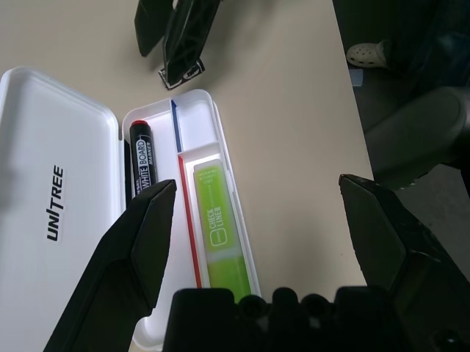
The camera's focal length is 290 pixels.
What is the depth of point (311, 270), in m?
0.19
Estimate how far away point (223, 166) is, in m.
0.23
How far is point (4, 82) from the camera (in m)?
0.18
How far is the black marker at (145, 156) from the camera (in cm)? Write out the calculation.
Real span ≈ 1.7 cm
Endpoints: (132, 158), (153, 156)
Apparent span = sqrt((153 - 132)^2 + (158 - 156)^2) = 21 px
Distance = focal length * real span / apparent span = 290 * 1.7 / 21 = 23.5 cm
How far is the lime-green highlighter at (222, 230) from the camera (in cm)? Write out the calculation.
Real span ≈ 2.5 cm
Endpoints: (202, 235), (236, 228)
Apparent span = sqrt((236 - 202)^2 + (235 - 228)^2) = 35 px
Distance = focal length * real span / apparent span = 290 * 2.5 / 35 = 20.7 cm
